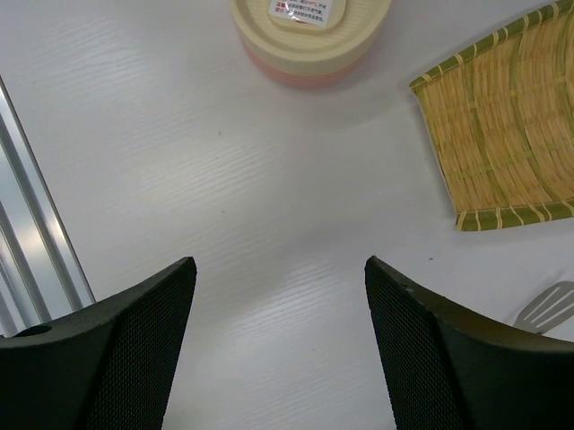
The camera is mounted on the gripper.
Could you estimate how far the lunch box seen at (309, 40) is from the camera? ~24 cm
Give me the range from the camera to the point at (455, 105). ~28 cm
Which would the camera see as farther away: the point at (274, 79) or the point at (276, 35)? the point at (274, 79)
